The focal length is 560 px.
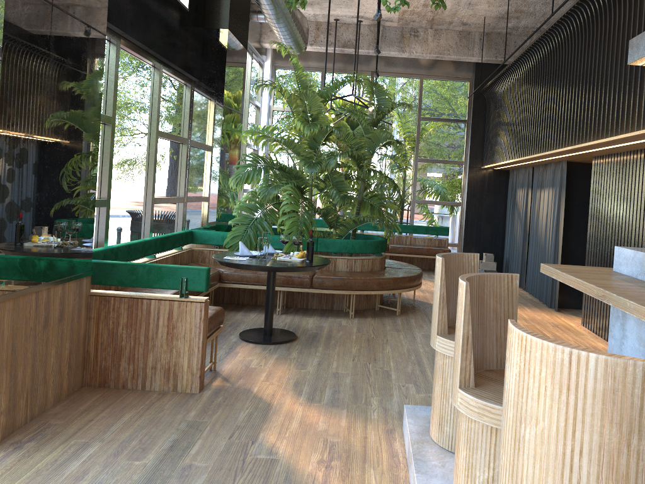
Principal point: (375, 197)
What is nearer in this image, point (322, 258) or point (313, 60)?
point (322, 258)

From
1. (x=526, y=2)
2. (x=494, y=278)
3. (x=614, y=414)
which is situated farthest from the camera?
(x=526, y=2)

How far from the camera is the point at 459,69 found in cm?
1090

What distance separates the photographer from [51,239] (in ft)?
10.8

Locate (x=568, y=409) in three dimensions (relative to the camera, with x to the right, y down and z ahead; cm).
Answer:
(43, 47, 124)

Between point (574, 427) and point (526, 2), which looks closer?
point (574, 427)

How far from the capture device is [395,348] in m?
5.19

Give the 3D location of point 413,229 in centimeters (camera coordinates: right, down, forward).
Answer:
(73, 62, 1084)

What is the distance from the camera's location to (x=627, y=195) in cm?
574

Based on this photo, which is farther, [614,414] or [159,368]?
[159,368]

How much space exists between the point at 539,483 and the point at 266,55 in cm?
1029

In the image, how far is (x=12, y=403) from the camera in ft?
9.89

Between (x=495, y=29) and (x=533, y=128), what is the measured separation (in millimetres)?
3137

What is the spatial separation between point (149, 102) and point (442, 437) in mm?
4395

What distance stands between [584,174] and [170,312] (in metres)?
5.91

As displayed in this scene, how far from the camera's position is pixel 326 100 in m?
7.79

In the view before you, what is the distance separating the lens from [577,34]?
19.8 ft

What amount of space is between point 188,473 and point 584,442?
7.24ft

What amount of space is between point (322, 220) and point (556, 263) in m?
4.74

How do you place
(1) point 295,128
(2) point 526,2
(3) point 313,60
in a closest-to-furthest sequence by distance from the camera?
(1) point 295,128
(2) point 526,2
(3) point 313,60

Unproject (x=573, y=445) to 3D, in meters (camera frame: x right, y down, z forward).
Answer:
(0.43, 0.55, 1.23)

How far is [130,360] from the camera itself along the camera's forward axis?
3.77 metres

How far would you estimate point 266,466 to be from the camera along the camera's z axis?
2853 mm
